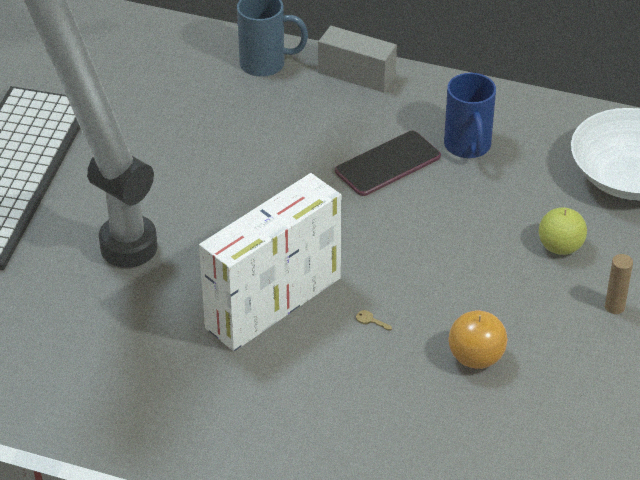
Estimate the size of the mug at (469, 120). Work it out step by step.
True span ≈ 12.2 cm
Edge pixels: (467, 157), (472, 73)
Span in pixels = √((472 − 467)² + (157 − 73)²) = 84 px
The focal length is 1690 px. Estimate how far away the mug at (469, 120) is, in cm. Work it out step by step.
Depth = focal length × true span / span in pixels = 1690 × 12.2 / 84 = 245.5 cm
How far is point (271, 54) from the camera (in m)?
2.543
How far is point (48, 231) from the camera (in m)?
2.327
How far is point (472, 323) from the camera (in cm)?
211.0
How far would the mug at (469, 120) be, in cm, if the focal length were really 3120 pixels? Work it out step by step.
Depth = focal length × true span / span in pixels = 3120 × 12.2 / 84 = 453.1 cm
